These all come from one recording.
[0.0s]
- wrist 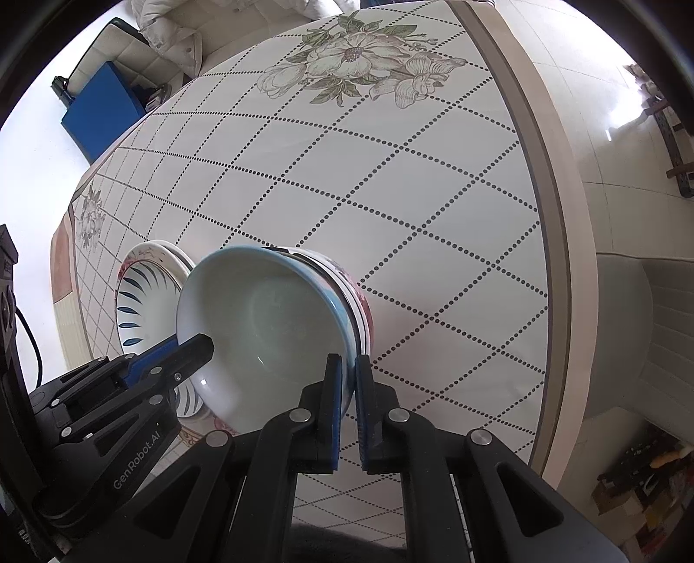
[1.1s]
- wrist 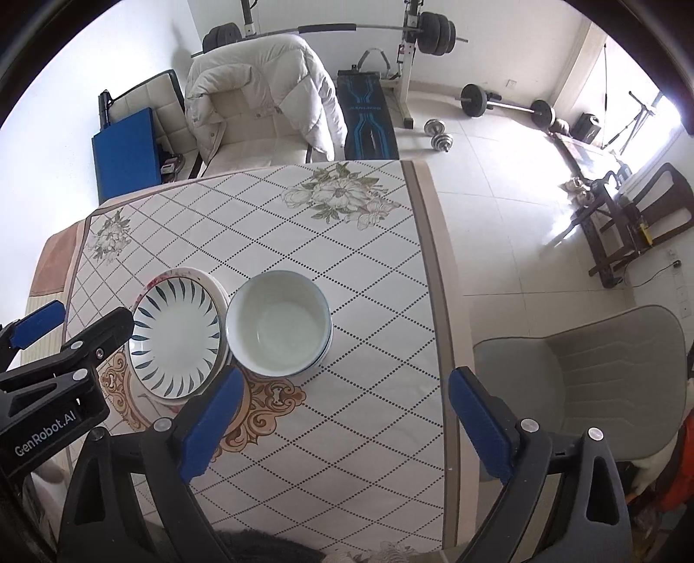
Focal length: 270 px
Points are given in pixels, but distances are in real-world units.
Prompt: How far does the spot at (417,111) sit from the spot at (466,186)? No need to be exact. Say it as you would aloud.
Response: seventy-seven centimetres

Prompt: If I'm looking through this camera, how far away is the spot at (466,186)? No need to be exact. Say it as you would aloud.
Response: one hundred thirty-four centimetres

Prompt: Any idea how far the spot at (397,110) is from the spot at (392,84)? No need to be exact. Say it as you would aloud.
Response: twenty-five centimetres

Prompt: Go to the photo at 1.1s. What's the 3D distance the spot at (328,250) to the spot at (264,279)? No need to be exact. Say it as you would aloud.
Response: fourteen centimetres

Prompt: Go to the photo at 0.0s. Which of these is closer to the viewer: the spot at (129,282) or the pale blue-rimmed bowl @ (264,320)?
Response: the pale blue-rimmed bowl @ (264,320)

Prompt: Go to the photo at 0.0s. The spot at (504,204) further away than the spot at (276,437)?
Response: yes

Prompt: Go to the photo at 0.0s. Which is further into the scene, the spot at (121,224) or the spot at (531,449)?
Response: the spot at (121,224)

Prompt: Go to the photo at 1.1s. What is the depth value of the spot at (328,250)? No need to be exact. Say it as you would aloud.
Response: forty centimetres

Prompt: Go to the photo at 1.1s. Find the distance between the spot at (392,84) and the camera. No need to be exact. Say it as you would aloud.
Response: one hundred fifty-three centimetres

